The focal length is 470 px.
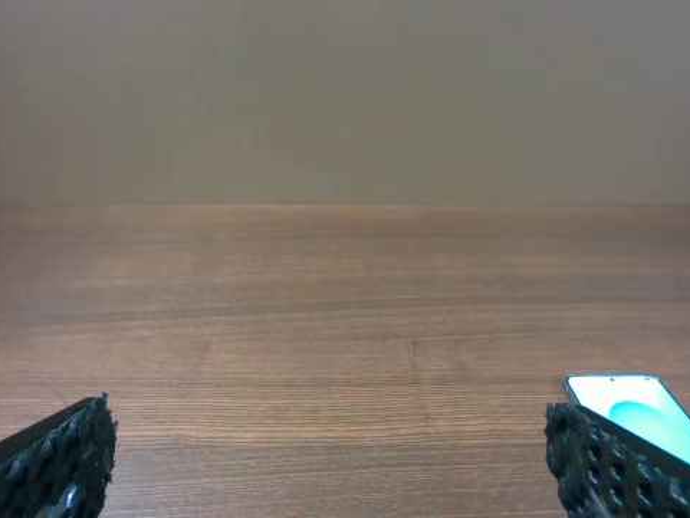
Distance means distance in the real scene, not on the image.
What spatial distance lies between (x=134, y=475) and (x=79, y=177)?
17.76 inches

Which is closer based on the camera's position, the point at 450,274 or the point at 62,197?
the point at 450,274

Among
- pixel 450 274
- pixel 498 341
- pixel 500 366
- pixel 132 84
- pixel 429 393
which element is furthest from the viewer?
pixel 132 84

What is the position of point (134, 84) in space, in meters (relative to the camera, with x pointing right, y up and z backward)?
(-0.246, 0.204, -0.539)

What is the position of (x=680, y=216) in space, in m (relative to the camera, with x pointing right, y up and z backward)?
(0.446, 0.056, -0.618)

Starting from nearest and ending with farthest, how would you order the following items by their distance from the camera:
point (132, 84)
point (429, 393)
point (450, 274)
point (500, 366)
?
1. point (429, 393)
2. point (500, 366)
3. point (450, 274)
4. point (132, 84)

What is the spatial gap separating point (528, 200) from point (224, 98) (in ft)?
1.376

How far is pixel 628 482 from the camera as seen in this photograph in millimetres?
74

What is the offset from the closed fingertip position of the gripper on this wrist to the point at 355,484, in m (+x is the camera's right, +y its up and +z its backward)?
(0.008, -0.098, -0.177)

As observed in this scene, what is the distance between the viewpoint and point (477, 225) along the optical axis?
0.581 m

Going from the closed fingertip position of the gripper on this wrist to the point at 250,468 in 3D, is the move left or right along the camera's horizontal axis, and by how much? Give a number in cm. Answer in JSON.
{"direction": "left", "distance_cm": 5.5}

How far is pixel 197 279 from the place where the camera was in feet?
1.505

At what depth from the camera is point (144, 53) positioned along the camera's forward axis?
524 mm

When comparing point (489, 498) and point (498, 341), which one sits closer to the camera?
point (489, 498)

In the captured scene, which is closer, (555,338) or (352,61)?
(555,338)

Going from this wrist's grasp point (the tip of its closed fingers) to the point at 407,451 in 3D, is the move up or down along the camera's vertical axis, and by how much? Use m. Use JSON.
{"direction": "down", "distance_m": 0.087}

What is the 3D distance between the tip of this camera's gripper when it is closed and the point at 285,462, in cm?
21.3

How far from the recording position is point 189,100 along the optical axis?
552 millimetres

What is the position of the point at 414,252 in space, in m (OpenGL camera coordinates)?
(0.076, 0.007, -0.515)

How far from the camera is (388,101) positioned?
0.565 metres

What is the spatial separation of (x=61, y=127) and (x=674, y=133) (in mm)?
774

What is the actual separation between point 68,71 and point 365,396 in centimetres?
49.8

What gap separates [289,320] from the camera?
16.04 inches

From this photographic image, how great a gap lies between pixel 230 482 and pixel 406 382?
0.461ft

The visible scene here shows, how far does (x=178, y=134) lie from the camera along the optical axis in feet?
1.877

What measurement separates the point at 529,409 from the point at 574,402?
0.034 meters

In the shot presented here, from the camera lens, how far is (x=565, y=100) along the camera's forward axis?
0.574m
